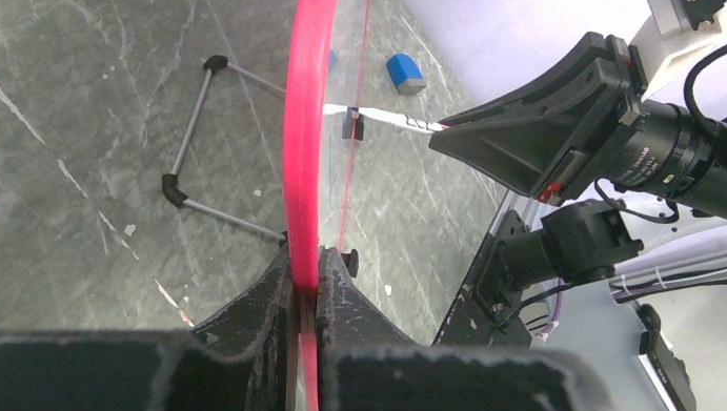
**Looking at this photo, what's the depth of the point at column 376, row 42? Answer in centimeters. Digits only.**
61.0

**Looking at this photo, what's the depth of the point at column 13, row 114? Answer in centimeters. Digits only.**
26.8

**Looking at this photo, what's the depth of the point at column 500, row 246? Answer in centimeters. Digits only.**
60.1

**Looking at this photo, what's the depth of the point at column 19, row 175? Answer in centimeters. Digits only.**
25.9

